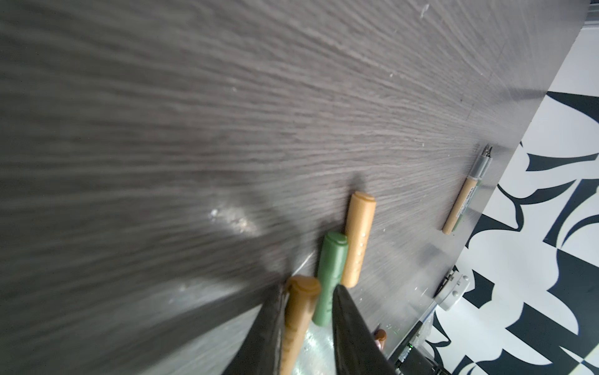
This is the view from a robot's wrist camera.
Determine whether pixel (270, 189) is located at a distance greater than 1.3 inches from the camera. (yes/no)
Yes
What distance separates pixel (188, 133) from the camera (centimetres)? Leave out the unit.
5.1
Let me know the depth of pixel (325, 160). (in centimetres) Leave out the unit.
8.6
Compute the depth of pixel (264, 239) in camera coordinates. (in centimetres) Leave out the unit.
8.1
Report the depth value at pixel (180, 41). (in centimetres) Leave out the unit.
4.4
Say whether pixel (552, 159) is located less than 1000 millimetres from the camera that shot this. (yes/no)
Yes
